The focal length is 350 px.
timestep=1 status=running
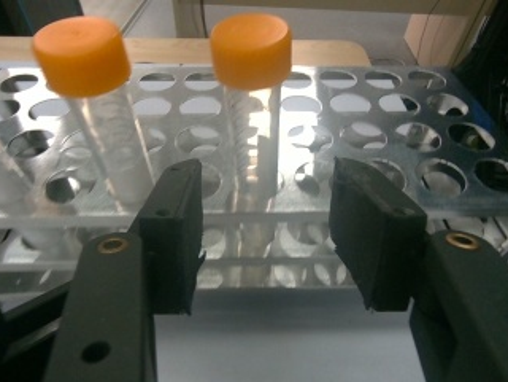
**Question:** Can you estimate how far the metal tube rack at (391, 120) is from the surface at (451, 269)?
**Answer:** Straight line: 110 mm.

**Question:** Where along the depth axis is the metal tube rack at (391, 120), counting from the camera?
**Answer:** That's 160 mm.

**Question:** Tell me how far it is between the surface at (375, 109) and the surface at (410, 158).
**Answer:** About 35 mm, straight-line.

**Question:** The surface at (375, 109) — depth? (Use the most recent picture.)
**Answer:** 166 mm, roughly.

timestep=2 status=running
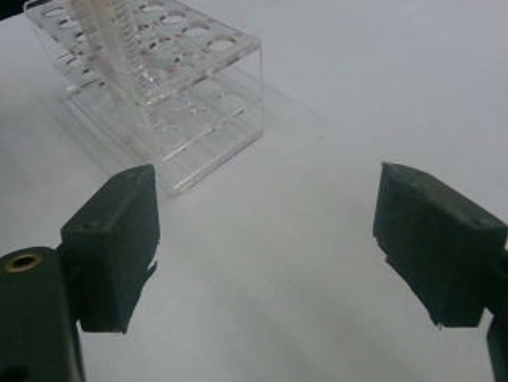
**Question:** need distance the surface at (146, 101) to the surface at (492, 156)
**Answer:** That's roughly 219 mm.

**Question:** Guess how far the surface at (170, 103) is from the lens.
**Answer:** Roughly 224 mm from the viewpoint.

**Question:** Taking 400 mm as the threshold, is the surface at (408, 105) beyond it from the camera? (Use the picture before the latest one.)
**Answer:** no

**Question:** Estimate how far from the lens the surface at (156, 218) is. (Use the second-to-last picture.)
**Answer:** Depth: 75 mm.

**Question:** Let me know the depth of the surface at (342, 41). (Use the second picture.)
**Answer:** 320 mm, roughly.

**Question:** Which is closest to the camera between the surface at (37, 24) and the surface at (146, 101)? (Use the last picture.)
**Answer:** The surface at (146, 101) sits closer.

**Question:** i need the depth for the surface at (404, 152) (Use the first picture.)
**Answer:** The surface at (404, 152) sits about 146 mm away.

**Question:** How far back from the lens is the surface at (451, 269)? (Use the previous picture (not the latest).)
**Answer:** Depth: 64 mm.

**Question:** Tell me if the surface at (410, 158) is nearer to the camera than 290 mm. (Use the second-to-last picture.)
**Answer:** yes

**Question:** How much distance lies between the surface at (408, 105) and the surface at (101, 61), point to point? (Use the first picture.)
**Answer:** Roughly 148 mm.

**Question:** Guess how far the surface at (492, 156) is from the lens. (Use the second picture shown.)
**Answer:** Approximately 230 mm.

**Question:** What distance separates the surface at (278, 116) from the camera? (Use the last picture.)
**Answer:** Its depth is about 261 mm.

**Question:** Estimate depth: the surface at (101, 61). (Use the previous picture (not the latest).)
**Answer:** 78 mm.

